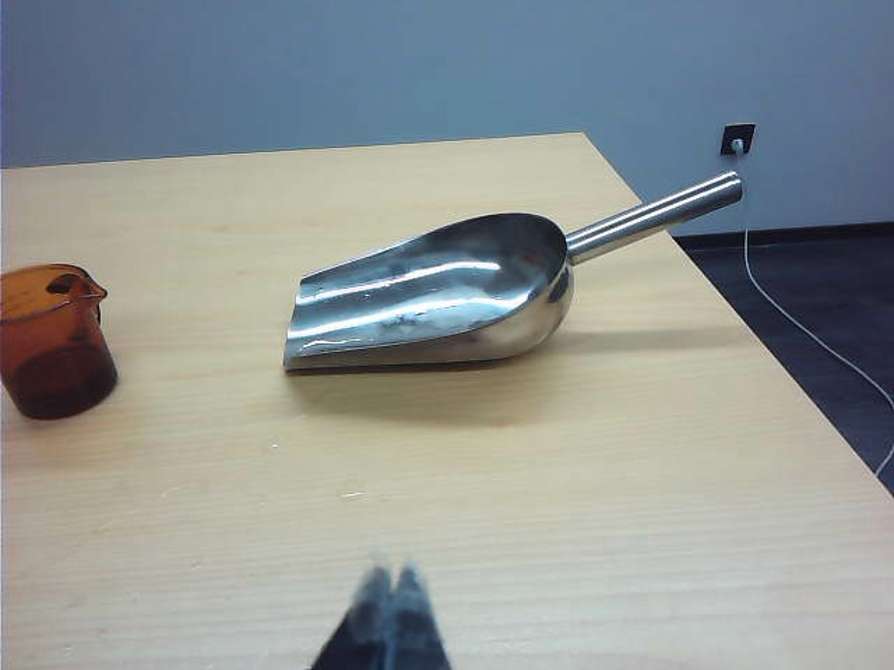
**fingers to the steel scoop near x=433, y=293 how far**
Roughly 292 millimeters

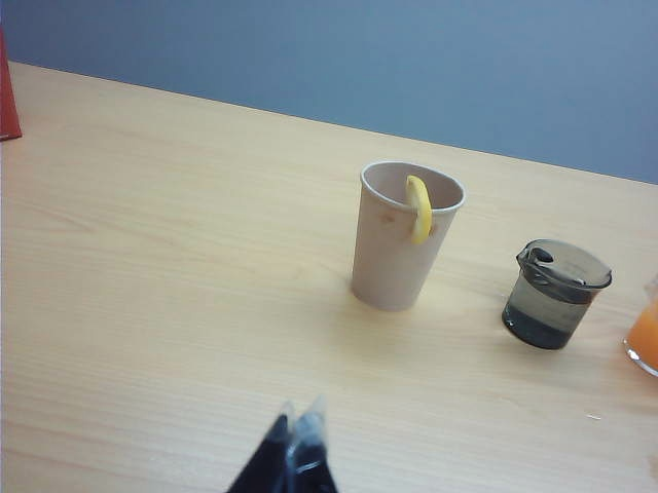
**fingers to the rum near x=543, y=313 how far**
Roughly 280 millimeters

